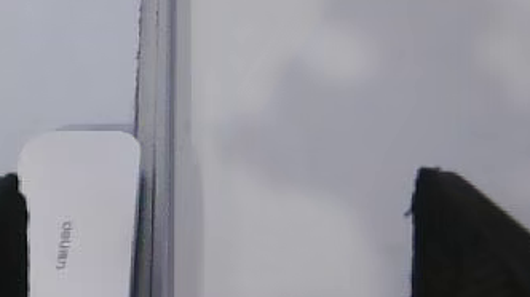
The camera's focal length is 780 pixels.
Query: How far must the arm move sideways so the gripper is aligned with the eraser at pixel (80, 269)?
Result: left 0.060 m
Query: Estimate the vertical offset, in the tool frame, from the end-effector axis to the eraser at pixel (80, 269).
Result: down 0.162 m
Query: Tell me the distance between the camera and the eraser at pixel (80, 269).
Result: 0.357 m
